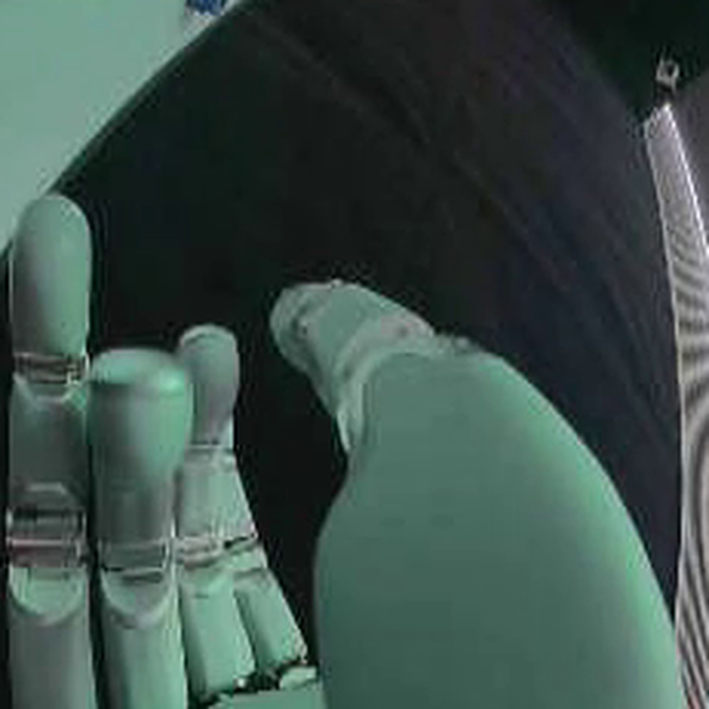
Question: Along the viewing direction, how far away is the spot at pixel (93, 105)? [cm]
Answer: Depth: 19 cm.

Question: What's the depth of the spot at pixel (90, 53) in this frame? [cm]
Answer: Maybe 16 cm.

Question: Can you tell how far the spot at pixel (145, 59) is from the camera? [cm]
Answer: Close to 22 cm.

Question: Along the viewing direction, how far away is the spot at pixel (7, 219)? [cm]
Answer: Maybe 16 cm.

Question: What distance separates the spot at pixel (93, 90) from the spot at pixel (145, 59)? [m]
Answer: Looks like 0.05 m.

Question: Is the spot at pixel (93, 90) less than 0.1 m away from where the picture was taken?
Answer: no

